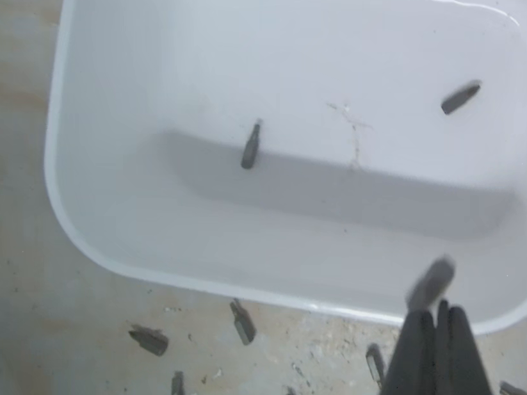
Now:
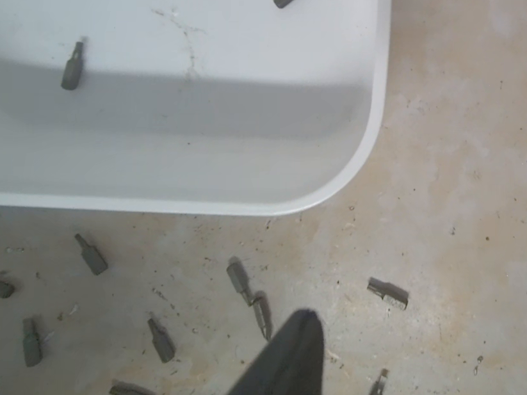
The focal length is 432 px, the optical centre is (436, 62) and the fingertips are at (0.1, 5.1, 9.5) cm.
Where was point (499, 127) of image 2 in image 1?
out of view
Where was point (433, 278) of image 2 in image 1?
out of view
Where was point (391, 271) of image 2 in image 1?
[524, 377]
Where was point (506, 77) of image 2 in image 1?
out of view
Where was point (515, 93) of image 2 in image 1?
out of view
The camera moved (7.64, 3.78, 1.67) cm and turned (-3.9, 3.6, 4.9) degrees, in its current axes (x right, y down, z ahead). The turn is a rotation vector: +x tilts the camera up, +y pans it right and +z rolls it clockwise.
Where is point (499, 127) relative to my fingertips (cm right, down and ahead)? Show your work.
Match in image 1: out of view, so can't triangulate
Depth by eye ≈ 24.8 cm
Right of the camera ≈ 3.6 cm
Down from the camera ≈ 3.4 cm
From the fingertips = (right, down, depth) − fingertips = (3.6, 3.4, 24.8) − (0.1, 5.1, 9.5) = (3.5, -1.7, 15.3) cm
Between the fingers? no
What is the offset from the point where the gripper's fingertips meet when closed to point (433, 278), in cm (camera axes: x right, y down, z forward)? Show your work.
Match in image 1: out of view, so can't triangulate
Depth by eye ≈ 25.3 cm
Right of the camera ≈ -0.2 cm
Down from the camera ≈ 11.8 cm
From the fingertips = (right, down, depth) − fingertips = (-0.2, 11.8, 25.3) − (0.1, 5.1, 9.5) = (-0.3, 6.7, 15.8) cm
Between the fingers? no
